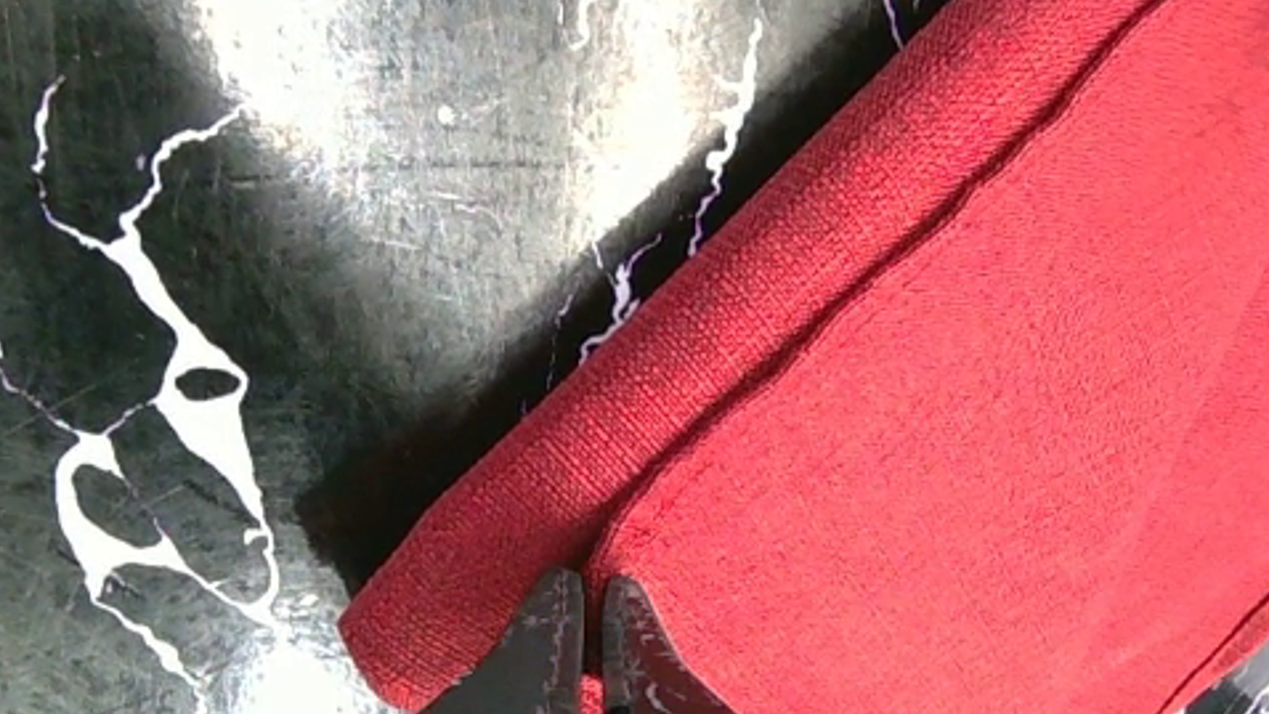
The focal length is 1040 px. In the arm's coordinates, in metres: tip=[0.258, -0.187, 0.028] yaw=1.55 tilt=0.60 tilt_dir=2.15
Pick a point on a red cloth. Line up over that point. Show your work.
Red cloth: pixel (1002, 426)
Spot straight below the gripper: (545, 533)
Error right in the image: about 0.084 m
Error up in the image: about 0.005 m
Image right, in the arm's axes = (cos(yaw), sin(yaw)) = (cos(1.55), sin(1.55)) = (0.021, 1.000)
Image up, in the arm's axes = (-sin(yaw), cos(yaw)) = (-1.000, 0.021)
Move = error right * image right + error up * image up = 0.084 * (0.021, 1.000) + 0.005 * (-1.000, 0.021) = (-0.003, 0.084) m
New position = tip + move = (0.258, -0.187) + (-0.003, 0.084) = (0.255, -0.103) m
Length of the move = sqrt((-0.003)^2 + 0.084^2) = 0.084 m
Lined up to begin with (within 0.02 m)? 0.084 >= 0.02, so no
